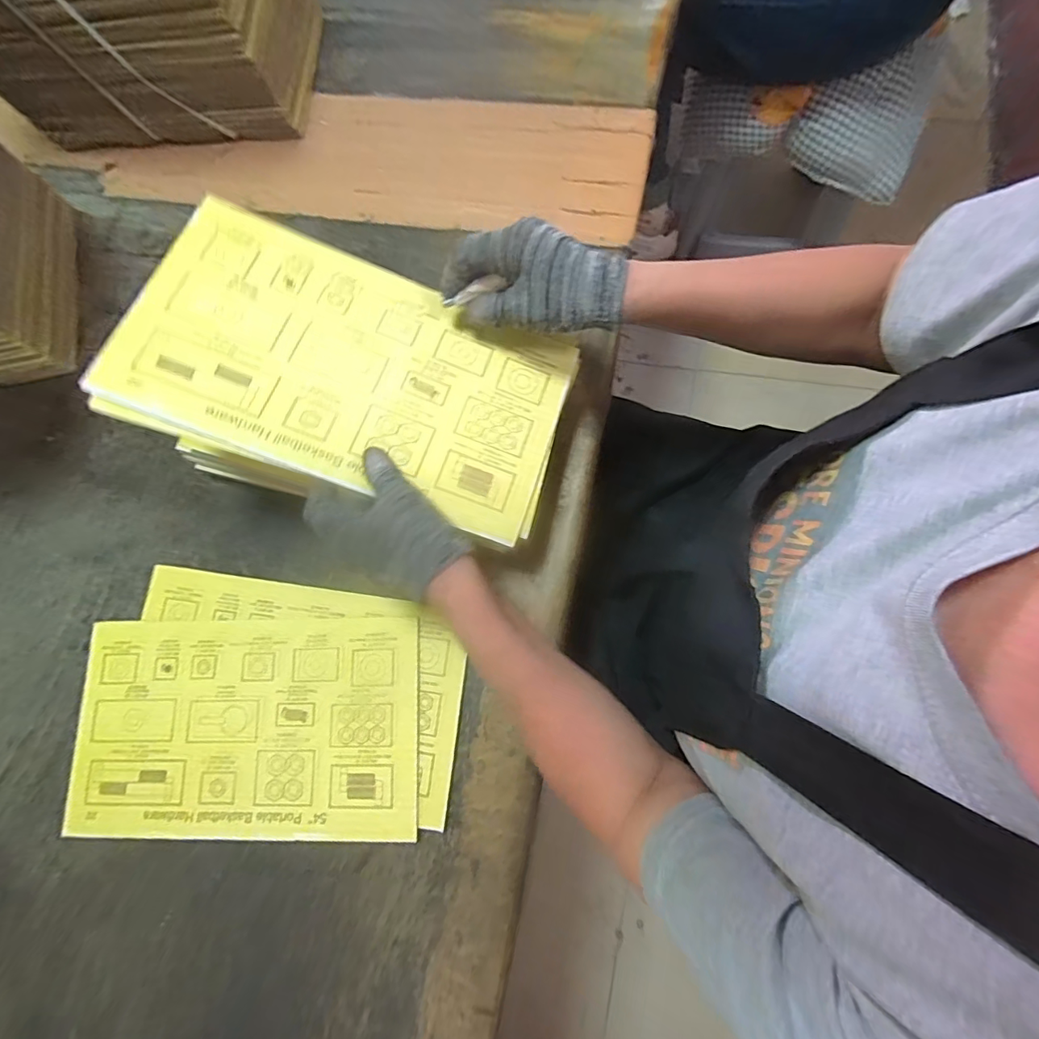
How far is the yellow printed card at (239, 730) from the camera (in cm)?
41.1
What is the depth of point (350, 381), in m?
0.366
